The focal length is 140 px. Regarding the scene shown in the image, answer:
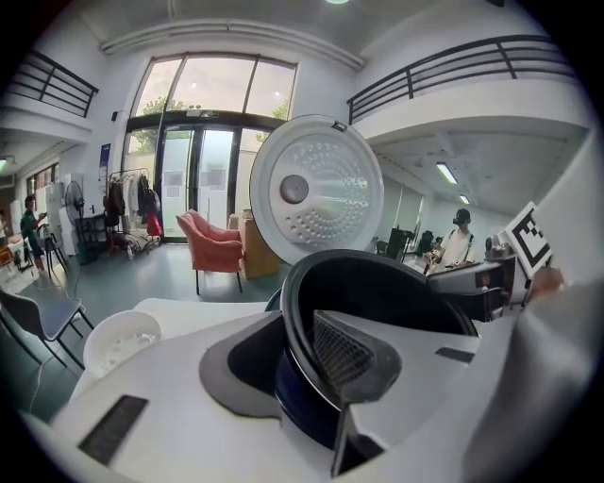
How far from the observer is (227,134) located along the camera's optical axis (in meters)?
2.179

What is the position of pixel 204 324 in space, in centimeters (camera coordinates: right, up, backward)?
(-25.2, -22.7, -31.1)

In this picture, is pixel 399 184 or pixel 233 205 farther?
pixel 399 184

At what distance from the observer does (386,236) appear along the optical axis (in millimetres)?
4044

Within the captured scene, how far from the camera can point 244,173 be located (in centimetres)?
253.0

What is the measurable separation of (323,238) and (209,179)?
2.950 meters

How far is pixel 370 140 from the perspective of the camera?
6.539 ft

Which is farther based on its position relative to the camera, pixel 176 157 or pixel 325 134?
pixel 176 157

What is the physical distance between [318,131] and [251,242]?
63.58 inches

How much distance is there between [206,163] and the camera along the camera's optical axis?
222.5cm

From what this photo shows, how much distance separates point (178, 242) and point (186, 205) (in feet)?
2.637

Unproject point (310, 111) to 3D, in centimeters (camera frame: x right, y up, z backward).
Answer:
(26.6, 259.0, -226.0)

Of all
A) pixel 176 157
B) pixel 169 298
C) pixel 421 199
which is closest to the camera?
pixel 169 298

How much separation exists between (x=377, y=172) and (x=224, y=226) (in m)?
2.973

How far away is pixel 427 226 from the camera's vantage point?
4546 mm

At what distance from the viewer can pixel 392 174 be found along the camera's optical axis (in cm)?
337.5

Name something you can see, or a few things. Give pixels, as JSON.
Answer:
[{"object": "wall", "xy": [402, 118]}]

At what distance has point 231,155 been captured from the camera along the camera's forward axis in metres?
2.324
